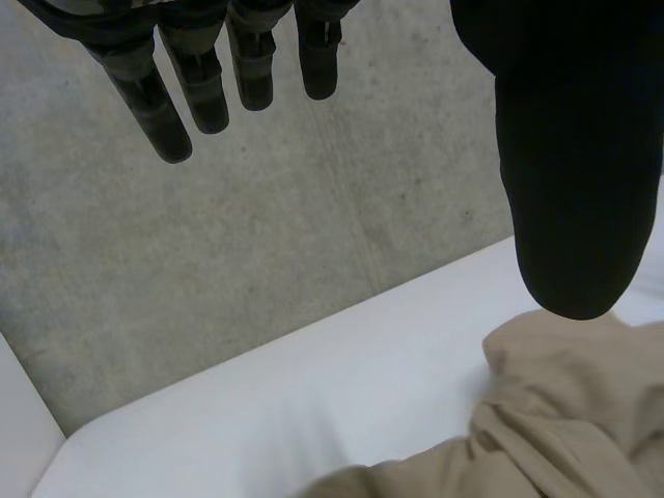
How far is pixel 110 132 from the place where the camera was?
1.936 feet

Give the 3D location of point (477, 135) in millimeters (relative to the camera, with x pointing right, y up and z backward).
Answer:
(266, 215, -746)

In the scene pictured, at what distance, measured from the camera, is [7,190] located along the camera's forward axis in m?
0.570

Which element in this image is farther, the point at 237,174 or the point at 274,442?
the point at 237,174

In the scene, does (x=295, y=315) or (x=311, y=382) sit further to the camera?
(x=295, y=315)

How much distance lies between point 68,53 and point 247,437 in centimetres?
56.4

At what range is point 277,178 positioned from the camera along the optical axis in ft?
2.187

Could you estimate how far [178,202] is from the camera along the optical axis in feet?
2.078

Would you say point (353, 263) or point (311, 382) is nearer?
point (311, 382)

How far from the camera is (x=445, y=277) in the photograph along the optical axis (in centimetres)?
71.8

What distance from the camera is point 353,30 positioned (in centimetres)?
65.7

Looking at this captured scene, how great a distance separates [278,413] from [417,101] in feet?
1.800

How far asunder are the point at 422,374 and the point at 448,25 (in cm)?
58.4

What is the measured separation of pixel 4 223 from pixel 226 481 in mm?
484

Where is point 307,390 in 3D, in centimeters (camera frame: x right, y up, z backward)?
(-3.3, -17.8, -52.4)

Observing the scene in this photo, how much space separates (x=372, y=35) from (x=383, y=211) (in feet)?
0.952

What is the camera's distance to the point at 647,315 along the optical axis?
469 mm

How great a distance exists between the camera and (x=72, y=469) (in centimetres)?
53.3

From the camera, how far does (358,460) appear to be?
382 mm

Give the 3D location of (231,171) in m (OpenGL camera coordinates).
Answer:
(-0.160, 0.128, -0.646)

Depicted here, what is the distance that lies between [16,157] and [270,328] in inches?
17.72
